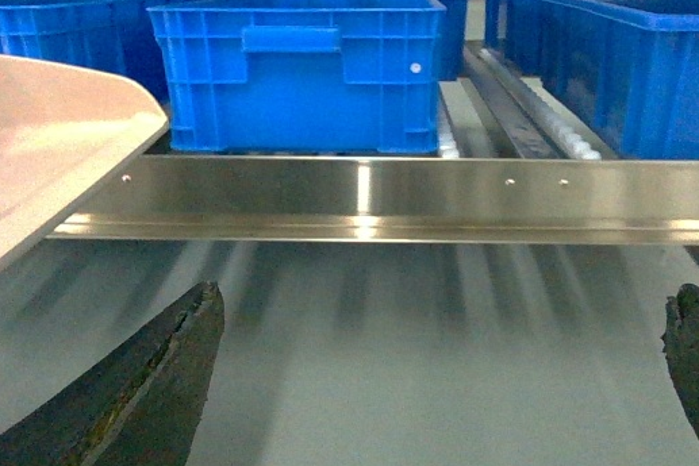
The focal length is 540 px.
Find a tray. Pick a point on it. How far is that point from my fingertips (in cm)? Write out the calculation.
Where the fingertips would meet: at (438, 305), depth ≈ 10.1 cm
Tray: at (302, 69), depth ≈ 56.4 cm
Forward = object depth − fingertip depth = 56.4 − 10.1 = 46.3 cm
Right of the fingertips ≈ -10.0 cm
Down from the fingertips ≈ -14.1 cm
Straight-line distance = √(forward² + right² + down²) = √(46.3² + (-10.0)² + (-14.1)²) = 49.4 cm
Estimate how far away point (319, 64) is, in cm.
56.1
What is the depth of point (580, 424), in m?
0.713
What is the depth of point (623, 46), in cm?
64.3
